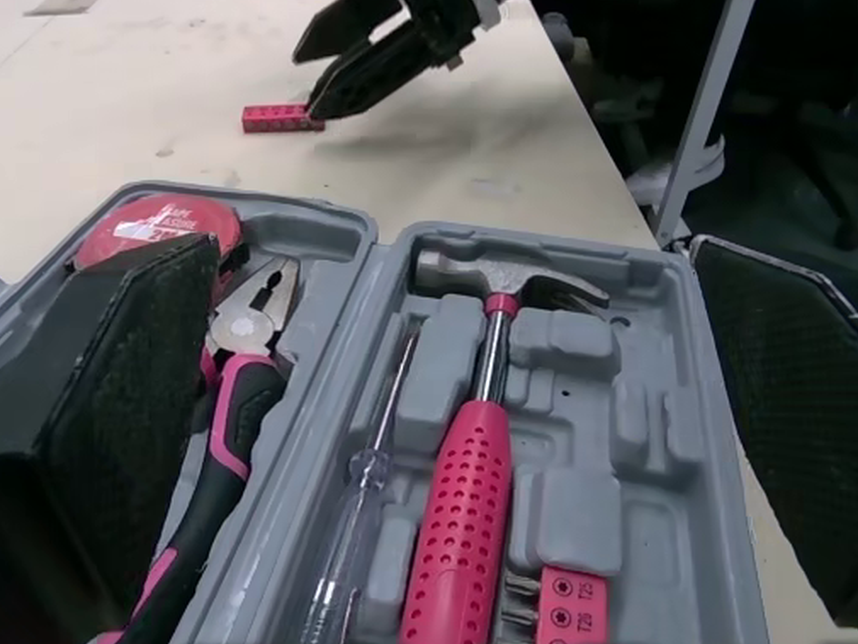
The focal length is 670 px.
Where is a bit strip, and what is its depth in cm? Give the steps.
Location: (558, 615)
Endpoints: (502, 610), (606, 620)
Apparent size = √((606 - 502)² + (620 - 610)²) = 104 px
Actual size ≈ 2.5 cm
Depth = focal length × actual size / apparent size = 670 × 2.5 / 104 = 16.1 cm
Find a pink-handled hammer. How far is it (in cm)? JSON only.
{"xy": [468, 522], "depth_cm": 17.0}
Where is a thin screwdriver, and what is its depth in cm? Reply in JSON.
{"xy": [364, 503], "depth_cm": 18.5}
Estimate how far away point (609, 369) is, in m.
0.22
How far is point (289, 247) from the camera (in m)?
0.28
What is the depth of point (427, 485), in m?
0.20
